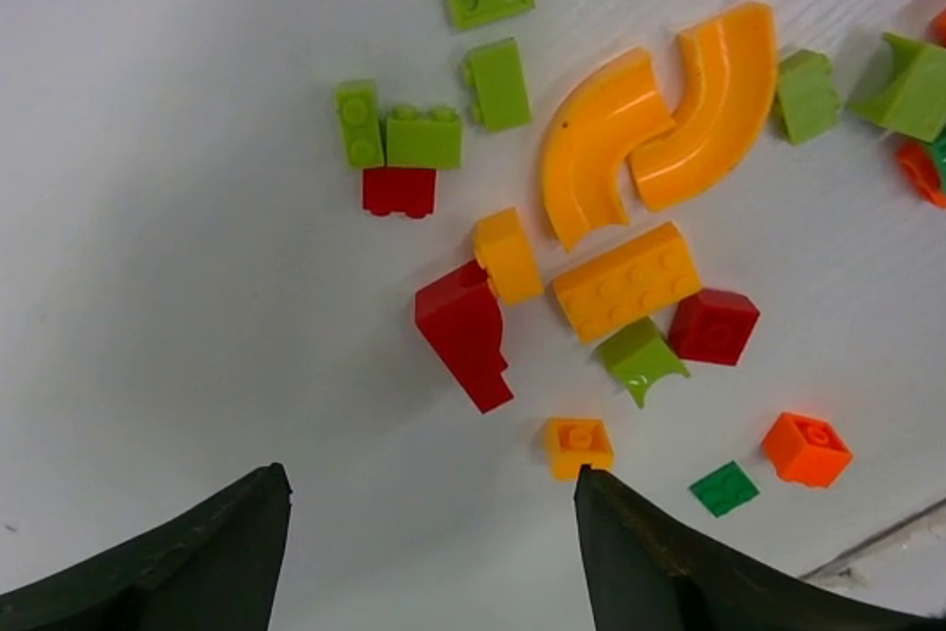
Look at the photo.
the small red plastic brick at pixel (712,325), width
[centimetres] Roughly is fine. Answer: 2
